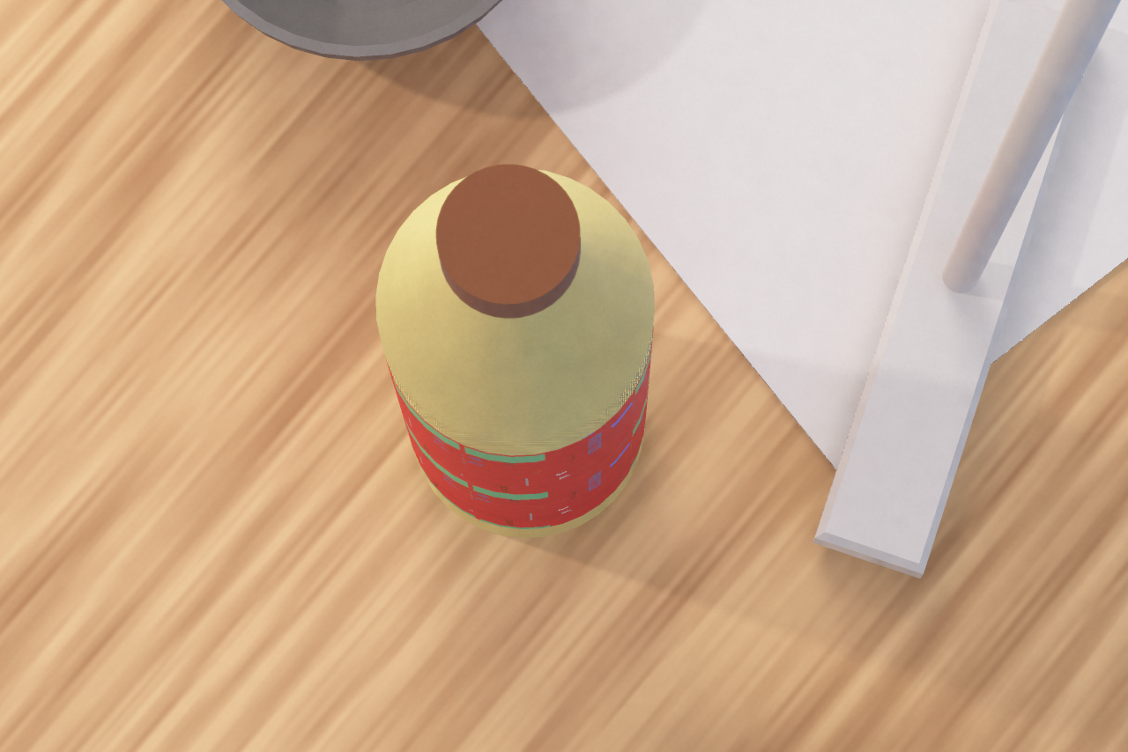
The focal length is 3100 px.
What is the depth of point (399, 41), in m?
0.819
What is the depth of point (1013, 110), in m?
0.841
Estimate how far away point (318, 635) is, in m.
0.826
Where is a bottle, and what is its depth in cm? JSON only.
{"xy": [519, 347], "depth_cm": 66.8}
